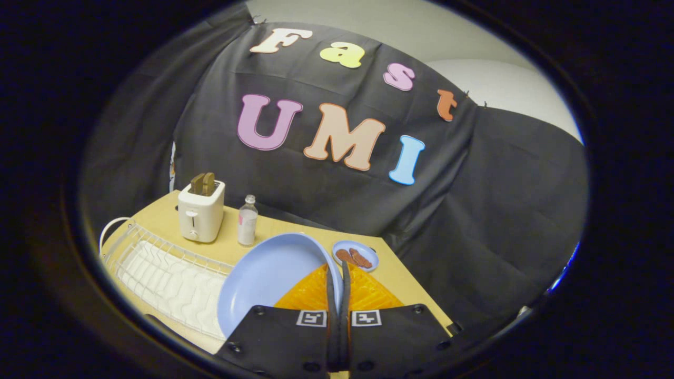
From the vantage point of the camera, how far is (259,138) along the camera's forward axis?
2.261 feet

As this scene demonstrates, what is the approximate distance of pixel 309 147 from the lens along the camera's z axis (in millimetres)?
753

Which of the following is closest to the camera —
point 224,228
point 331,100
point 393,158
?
point 224,228

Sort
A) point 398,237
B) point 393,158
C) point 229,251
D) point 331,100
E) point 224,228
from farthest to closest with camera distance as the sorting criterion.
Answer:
point 398,237 > point 393,158 > point 331,100 > point 224,228 > point 229,251

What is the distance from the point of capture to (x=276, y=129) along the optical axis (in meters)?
0.69

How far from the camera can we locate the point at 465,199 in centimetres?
86.1

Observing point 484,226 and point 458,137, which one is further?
point 458,137

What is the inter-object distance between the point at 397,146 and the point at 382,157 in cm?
11.4

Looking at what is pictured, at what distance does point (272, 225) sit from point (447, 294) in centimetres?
106.5

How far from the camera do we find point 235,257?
1.392ft

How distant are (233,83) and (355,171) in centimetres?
84.9

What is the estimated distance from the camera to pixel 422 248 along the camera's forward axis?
3.331ft

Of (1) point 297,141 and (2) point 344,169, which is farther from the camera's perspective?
(2) point 344,169

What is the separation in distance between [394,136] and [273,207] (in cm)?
75.2

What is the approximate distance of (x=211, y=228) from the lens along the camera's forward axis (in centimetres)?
41.0

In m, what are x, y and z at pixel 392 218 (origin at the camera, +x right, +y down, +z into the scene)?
(0.278, 0.137, 0.899)

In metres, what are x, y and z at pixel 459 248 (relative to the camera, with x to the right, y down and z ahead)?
(0.700, 0.350, 0.792)

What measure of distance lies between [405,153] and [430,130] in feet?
0.86

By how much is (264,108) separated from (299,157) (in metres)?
0.33

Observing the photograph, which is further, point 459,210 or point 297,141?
point 459,210

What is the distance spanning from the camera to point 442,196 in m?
0.98

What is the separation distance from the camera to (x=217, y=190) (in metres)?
0.46

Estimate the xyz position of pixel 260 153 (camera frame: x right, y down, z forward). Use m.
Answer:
(-0.369, -0.226, 0.713)
